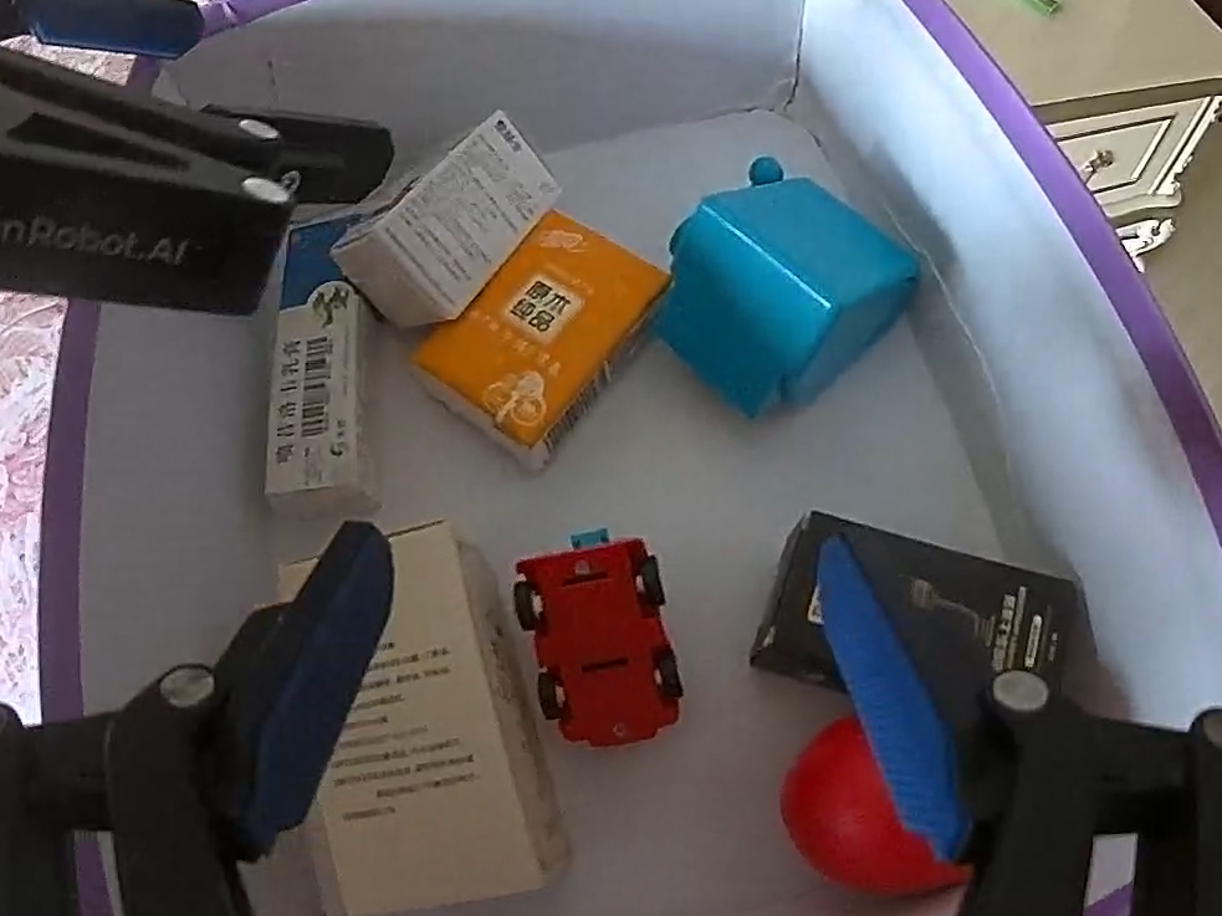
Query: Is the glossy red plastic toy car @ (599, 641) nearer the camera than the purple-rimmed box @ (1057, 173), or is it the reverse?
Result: purple-rimmed box
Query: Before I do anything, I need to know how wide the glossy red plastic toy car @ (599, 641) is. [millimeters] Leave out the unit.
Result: 33
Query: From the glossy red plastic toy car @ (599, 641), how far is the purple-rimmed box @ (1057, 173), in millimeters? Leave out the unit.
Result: 156
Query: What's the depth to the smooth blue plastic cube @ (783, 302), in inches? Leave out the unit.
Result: 8.2
